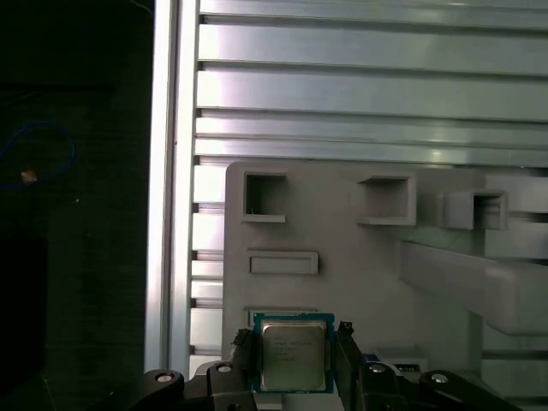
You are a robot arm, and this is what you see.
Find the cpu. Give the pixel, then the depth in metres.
(293, 358), 0.151 meters
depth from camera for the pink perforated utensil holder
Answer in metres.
Pink perforated utensil holder not found
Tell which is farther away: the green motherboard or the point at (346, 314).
No green motherboard in this image
